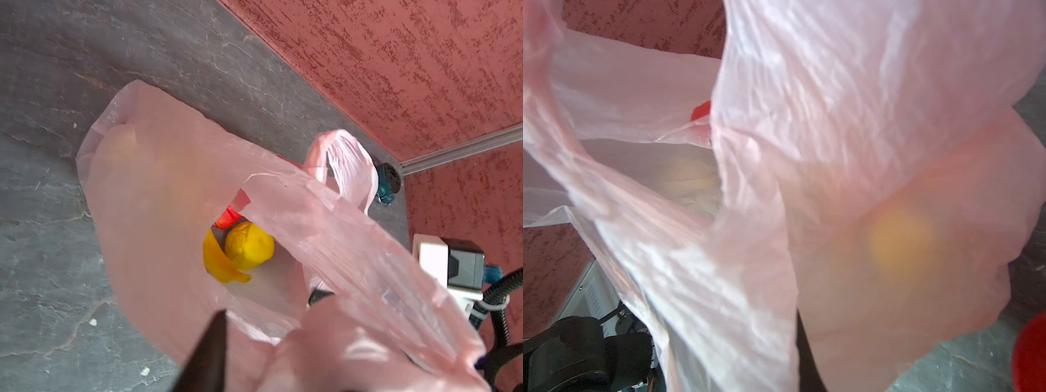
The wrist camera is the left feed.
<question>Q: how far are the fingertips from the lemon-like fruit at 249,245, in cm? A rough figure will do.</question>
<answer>29 cm from the fingertips.</answer>
